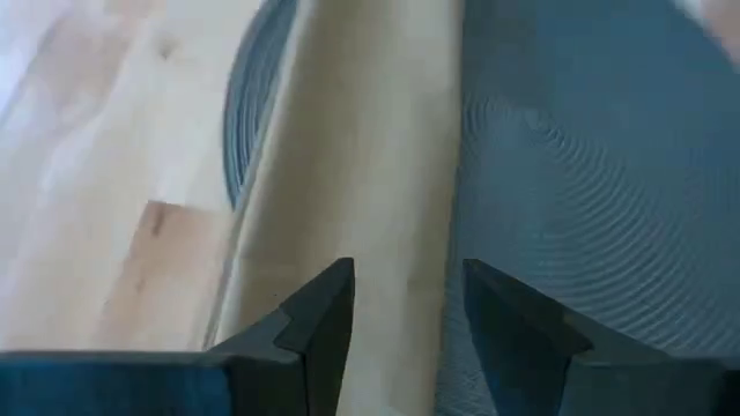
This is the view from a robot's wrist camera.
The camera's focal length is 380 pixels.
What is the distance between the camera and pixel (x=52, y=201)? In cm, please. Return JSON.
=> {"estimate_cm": 19.5}
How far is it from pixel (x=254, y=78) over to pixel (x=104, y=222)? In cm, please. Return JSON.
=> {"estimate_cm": 11.6}
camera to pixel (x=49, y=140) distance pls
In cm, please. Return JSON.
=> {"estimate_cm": 20.5}
